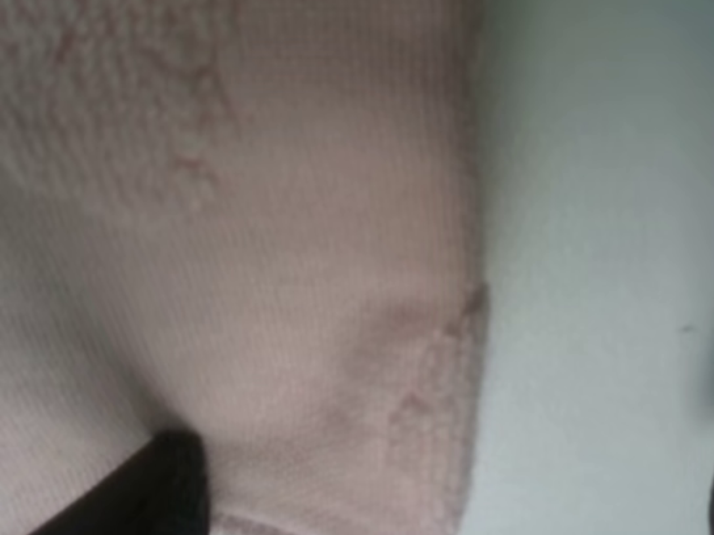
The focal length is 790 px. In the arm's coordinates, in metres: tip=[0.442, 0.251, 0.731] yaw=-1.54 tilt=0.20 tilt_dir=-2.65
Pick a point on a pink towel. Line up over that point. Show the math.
Pink towel: at (240, 231)
Spot straight below the gripper: (448, 455)
Error right in the image: about -0.027 m
Error up in the image: about 0.041 m
Image right, in the arm's axes = (cos(yaw), sin(yaw)) = (cos(-1.54), sin(-1.54)) = (0.031, -1.000)
Image up, in the arm's axes = (-sin(yaw), cos(yaw)) = (1.000, 0.031)
Move = error right * image right + error up * image up = -0.027 * (0.031, -1.000) + 0.041 * (1.000, 0.031) = (0.040, 0.028) m
New position = tip + move = (0.442, 0.251) + (0.040, 0.028) = (0.482, 0.279) m
Distance to move = sqrt(0.040^2 + 0.028^2) = 0.049 m
Lined up to begin with (within 0.02 m)? 0.049 >= 0.02, so no
